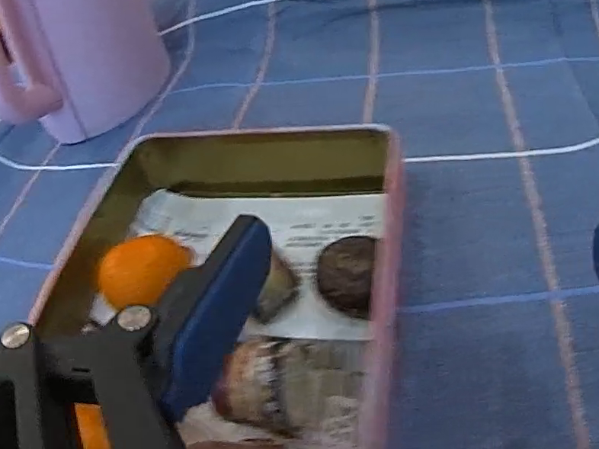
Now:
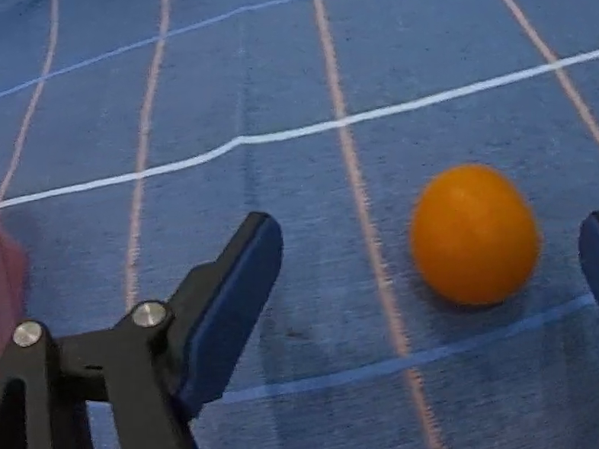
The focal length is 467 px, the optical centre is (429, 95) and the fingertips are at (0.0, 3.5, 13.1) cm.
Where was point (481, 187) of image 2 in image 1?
out of view
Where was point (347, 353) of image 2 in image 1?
out of view
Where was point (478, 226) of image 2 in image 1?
out of view
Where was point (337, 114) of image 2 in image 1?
out of view
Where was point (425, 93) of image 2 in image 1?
out of view
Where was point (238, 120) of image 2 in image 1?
[596, 127]
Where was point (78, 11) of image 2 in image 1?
[401, 31]
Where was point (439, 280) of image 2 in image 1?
out of view
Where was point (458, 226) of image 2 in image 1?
out of view
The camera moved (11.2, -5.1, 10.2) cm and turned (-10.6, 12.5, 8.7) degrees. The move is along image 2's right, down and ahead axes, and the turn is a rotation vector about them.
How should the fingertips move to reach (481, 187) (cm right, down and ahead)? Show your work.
In image 1: out of view, so can't triangulate
Estimated depth ≈ 12.0 cm
Right of the camera = (x - centre x) * depth / focal length = (481 - 429) * 12.0 / 467 = 1.3 cm
Down from the camera = (y - centre y) * depth / focal length = (187 - 95) * 12.0 / 467 = 2.4 cm
Offset = (right, down, depth) - fingertips = (1.3, 2.4, 12.0) - (0.0, 3.5, 13.1) = (1.3, -1.1, -1.1) cm
Between the fingers? maybe
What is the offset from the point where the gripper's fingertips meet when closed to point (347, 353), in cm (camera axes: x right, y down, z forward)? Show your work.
In image 1: out of view, so can't triangulate
Estimated depth ≈ 11.6 cm
Right of the camera ≈ -2.3 cm
Down from the camera ≈ 7.3 cm
Offset = (right, down, depth) - fingertips = (-2.3, 7.3, 11.6) - (0.0, 3.5, 13.1) = (-2.3, 3.8, -1.5) cm
Between the fingers? no
